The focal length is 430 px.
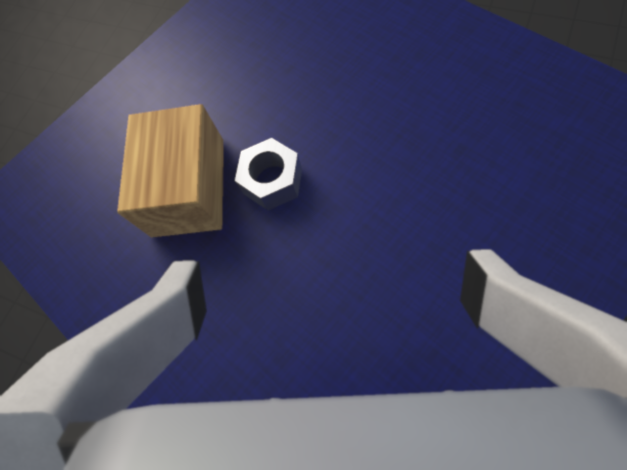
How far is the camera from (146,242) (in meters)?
0.297

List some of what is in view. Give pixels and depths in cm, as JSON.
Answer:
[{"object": "block", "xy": [172, 172], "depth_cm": 26.3}, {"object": "nut", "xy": [264, 161], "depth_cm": 29.7}]

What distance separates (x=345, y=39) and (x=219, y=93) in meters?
0.107

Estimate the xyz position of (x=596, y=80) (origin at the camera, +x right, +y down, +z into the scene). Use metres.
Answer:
(0.193, -0.106, 0.294)

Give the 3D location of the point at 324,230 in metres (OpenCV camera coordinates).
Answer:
(0.007, -0.003, 0.282)

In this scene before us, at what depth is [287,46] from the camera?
34.4 centimetres

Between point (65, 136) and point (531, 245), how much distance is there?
1.148 ft

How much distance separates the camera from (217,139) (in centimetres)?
30.5

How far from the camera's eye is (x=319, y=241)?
28.0cm

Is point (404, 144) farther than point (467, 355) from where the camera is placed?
Yes

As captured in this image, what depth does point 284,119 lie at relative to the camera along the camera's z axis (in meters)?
0.318

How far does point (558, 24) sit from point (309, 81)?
0.189 m

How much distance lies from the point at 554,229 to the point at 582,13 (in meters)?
0.180

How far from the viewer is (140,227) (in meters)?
0.281

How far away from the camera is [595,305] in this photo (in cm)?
24.3

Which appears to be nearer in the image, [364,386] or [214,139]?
[364,386]

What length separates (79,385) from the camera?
0.326 feet

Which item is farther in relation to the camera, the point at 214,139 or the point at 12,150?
the point at 12,150
